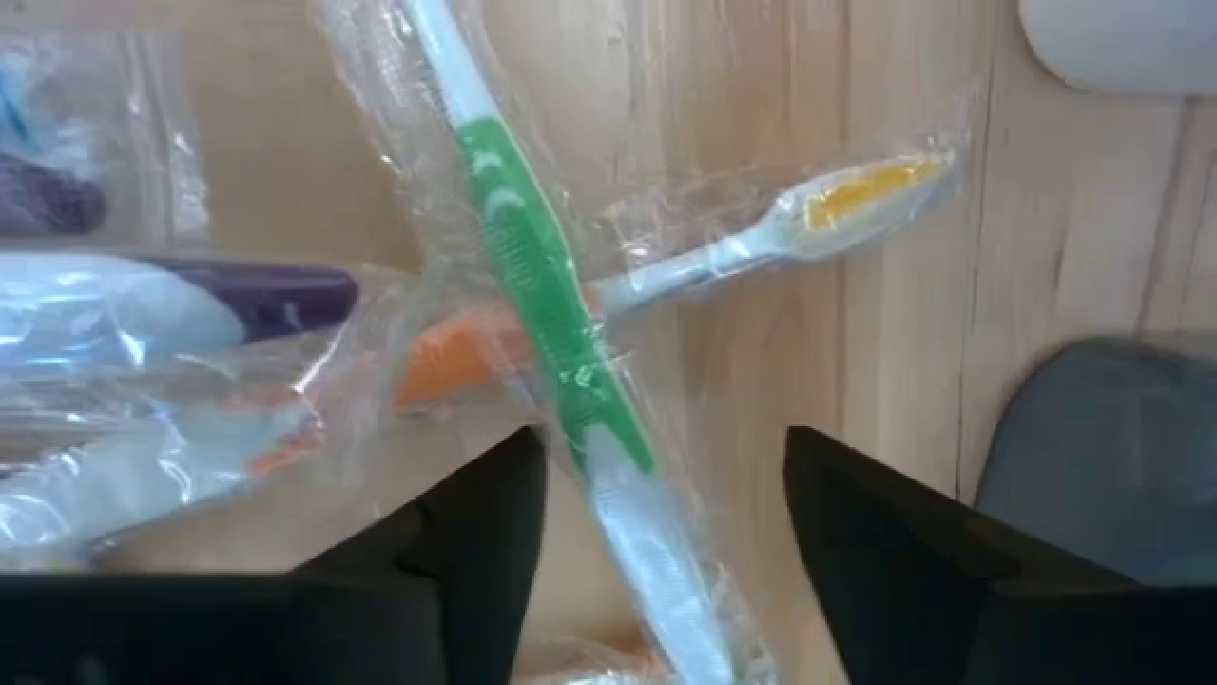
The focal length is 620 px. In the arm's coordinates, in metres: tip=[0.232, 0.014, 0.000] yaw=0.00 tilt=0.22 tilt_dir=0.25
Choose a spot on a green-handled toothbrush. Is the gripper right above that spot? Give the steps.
Green-handled toothbrush: at (521, 227)
Where the gripper would land: (647, 419)
Error right in the picture ≈ -0.024 m
Error up in the picture ≈ 0.040 m
Picture right, in the arm's axes = (cos(yaw), sin(yaw)) = (cos(0.00), sin(0.00)) = (1.000, 0.000)
Picture up, in the arm's axes = (-sin(yaw), cos(yaw)) = (0.000, 1.000)
Move = error right × picture right + error up × picture up = -0.024 × (1.000, 0.000) + 0.040 × (0.000, 1.000) = (-0.024, 0.040) m
Goal = tip + move = (0.232, 0.014) + (-0.024, 0.040) = (0.208, 0.054) m
Length of the move = √((-0.024)² + 0.040²) = 0.047 m
Lined up (within 0.02 m)? 0.047 ≥ 0.02, so no
